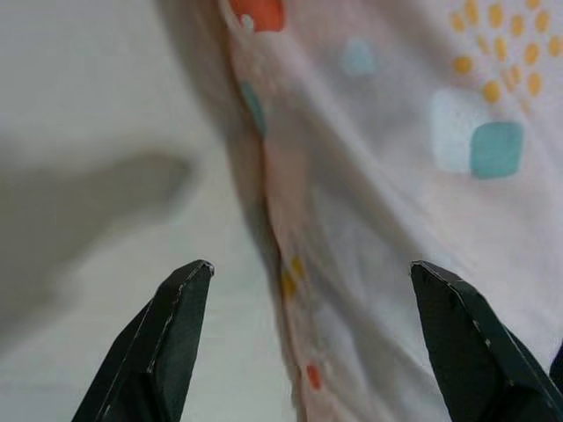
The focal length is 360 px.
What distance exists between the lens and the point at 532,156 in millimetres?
161

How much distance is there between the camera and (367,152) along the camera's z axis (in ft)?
0.484

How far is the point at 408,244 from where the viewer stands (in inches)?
6.24

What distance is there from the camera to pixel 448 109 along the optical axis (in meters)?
0.147

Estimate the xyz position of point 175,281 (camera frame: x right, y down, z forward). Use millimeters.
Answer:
(-28, 18, 91)

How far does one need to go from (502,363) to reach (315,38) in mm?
125

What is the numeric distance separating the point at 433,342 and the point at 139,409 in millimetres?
74

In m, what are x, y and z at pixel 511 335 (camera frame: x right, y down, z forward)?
(0.049, 0.027, 0.076)

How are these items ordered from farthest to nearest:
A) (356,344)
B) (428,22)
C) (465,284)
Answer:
1. (356,344)
2. (428,22)
3. (465,284)

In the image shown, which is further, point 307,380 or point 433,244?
point 307,380

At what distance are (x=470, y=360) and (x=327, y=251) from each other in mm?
102

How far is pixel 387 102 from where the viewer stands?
143mm

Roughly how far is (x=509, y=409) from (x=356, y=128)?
0.353 feet

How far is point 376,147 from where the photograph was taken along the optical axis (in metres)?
0.149

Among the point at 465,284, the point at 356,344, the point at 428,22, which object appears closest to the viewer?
the point at 465,284

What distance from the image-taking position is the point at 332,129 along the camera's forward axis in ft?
0.476

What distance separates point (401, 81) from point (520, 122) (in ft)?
0.196

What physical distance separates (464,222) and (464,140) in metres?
0.039

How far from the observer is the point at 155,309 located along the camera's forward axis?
82 millimetres

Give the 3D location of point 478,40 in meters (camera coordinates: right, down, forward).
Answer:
(0.076, -0.066, 0.138)

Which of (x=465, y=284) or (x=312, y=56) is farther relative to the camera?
(x=312, y=56)

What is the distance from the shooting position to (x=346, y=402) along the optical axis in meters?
0.228
